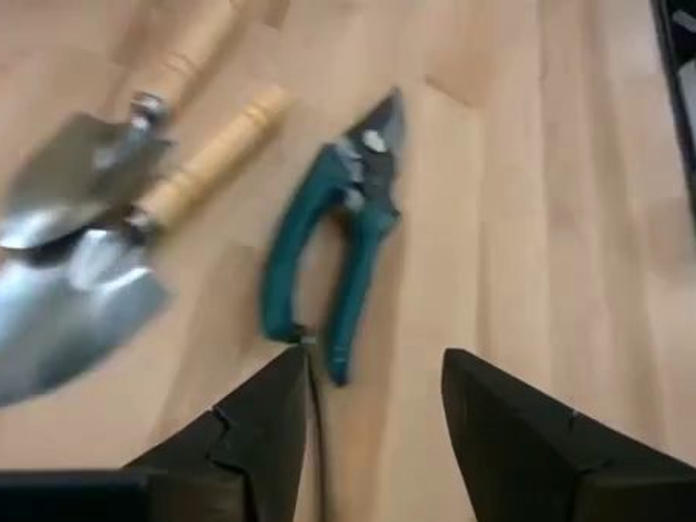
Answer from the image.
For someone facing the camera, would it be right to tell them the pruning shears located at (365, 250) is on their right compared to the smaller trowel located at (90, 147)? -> no
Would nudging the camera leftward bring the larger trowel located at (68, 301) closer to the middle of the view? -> yes
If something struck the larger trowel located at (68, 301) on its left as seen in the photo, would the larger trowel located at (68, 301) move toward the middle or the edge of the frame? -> the middle
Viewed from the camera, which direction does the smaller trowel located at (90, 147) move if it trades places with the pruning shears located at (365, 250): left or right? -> right
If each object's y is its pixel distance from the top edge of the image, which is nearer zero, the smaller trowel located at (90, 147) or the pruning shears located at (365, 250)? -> the smaller trowel
